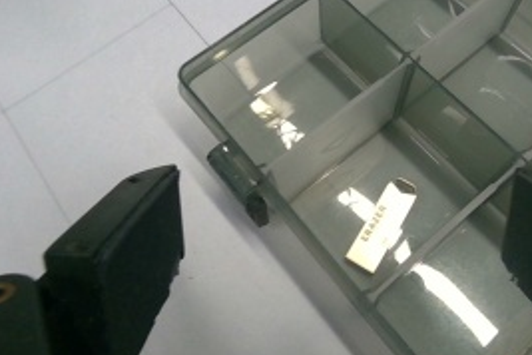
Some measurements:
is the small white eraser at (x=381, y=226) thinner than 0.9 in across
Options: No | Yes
Yes
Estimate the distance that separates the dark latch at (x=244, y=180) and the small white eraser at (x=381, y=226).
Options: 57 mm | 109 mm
57 mm
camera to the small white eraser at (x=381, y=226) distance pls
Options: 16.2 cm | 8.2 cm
16.2 cm
